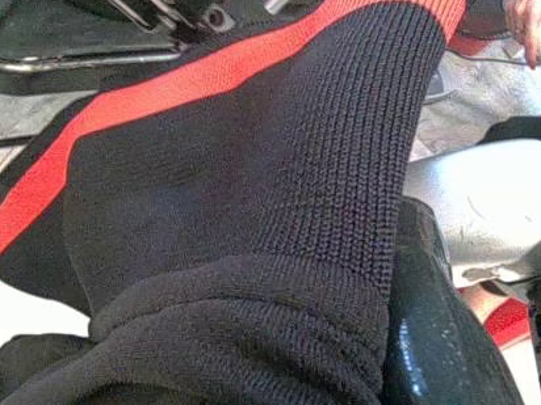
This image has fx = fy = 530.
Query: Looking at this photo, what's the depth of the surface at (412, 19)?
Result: 7.9 cm.
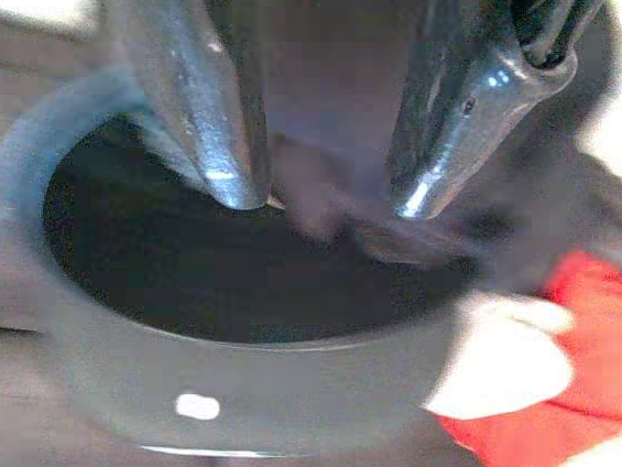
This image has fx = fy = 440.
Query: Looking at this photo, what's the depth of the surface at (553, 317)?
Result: 71.3 cm.
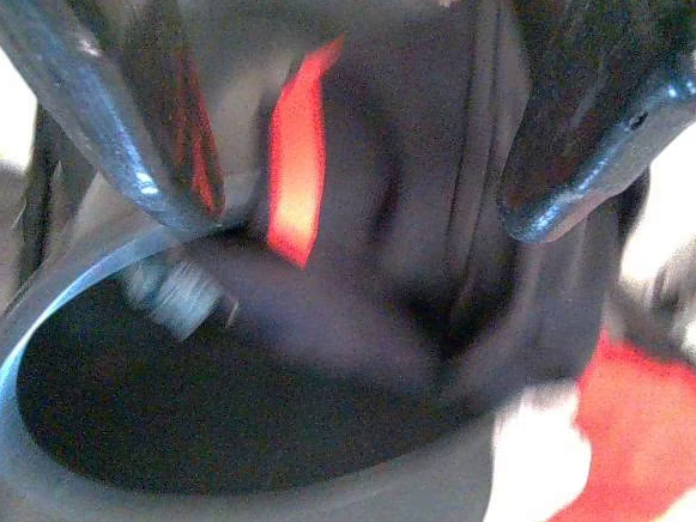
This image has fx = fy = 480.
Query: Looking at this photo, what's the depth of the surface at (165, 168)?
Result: 7.4 cm.
